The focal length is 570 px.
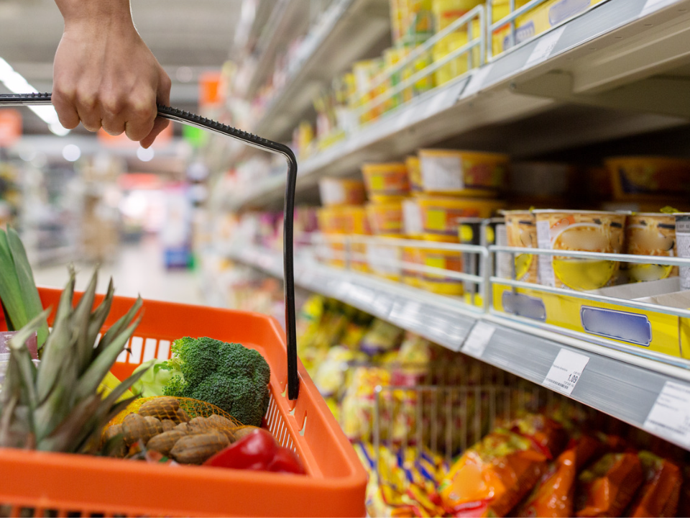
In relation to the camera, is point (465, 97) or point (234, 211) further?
point (234, 211)

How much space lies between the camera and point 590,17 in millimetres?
772

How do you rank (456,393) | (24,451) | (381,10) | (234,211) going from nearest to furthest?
(24,451) → (456,393) → (381,10) → (234,211)

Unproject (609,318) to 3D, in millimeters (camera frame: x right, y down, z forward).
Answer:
(368, 82, 799)

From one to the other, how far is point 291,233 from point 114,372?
0.48 metres

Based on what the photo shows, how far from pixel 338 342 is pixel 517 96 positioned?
152 cm

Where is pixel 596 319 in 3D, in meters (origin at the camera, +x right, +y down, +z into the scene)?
(0.36, 0.09, 0.83)

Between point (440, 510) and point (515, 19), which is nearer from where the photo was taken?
point (515, 19)

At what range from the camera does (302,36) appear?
304cm

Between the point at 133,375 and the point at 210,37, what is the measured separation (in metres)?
12.0

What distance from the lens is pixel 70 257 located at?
12.8 m

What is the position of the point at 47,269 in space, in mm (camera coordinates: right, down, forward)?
(-5520, 193, 10694)

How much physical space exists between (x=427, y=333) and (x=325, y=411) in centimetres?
51

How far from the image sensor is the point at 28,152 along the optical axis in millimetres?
17166

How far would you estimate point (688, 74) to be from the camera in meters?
1.07

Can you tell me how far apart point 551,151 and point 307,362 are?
49.8 inches

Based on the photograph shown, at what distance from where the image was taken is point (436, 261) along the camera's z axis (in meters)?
1.42

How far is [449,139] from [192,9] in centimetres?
929

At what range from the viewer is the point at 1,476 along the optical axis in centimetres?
47

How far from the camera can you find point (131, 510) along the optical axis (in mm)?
475

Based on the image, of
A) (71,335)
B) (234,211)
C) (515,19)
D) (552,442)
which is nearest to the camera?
(71,335)

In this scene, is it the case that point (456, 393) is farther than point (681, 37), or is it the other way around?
point (456, 393)

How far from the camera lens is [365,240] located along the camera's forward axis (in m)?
1.71
